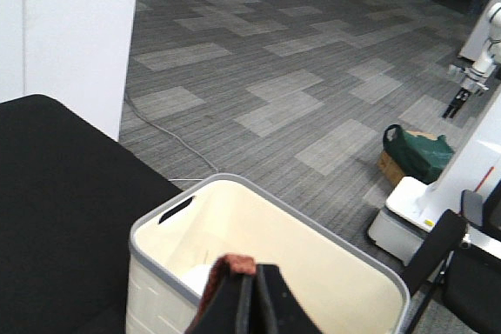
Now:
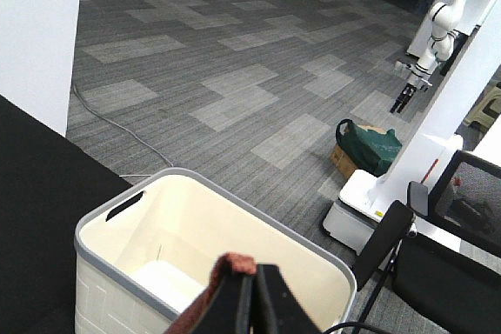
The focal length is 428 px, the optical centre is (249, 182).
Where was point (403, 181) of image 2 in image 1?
[455, 189]
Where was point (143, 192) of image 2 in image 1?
[193, 197]
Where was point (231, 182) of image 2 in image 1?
[275, 187]
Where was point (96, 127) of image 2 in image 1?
[145, 133]
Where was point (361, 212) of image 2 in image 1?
[409, 221]
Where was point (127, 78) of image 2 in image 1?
[175, 85]
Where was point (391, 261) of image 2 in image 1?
[442, 273]
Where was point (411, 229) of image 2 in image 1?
[464, 239]
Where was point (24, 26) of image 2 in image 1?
[83, 37]
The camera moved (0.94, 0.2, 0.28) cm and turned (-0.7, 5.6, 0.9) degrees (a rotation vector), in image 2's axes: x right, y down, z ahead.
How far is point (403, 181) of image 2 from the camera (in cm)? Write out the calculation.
Match in image 1: (455, 189)
Lens distortion: small
Without the rotation = (455, 189) rotated by (0.7, -5.6, -0.9) degrees = (406, 181)
Shift in x = 406 - 403 = 3 px, too small to triangulate
Estimated depth ≈ 207.2 cm
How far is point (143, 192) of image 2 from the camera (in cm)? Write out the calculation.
Match in image 1: (193, 197)
Lens distortion: small
Without the rotation = (193, 197) rotated by (0.7, -5.6, -0.9) degrees = (150, 193)
Shift in x = 150 - 143 = 7 px, too small to triangulate
Estimated depth ≈ 69.0 cm
